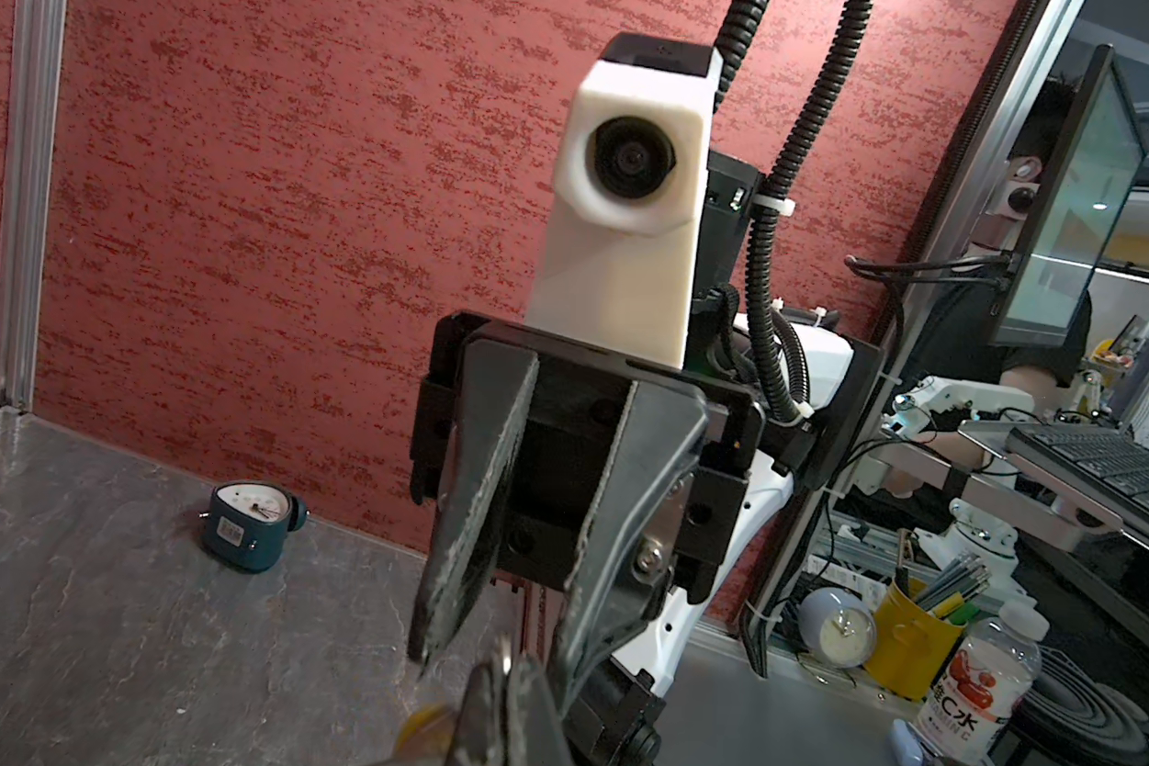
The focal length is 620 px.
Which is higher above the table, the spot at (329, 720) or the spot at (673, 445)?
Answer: spot at (673, 445)
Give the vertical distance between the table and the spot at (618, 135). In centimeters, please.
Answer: 48.4
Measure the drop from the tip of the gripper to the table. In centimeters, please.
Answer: 40.3
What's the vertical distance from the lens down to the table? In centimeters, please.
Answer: 47.7
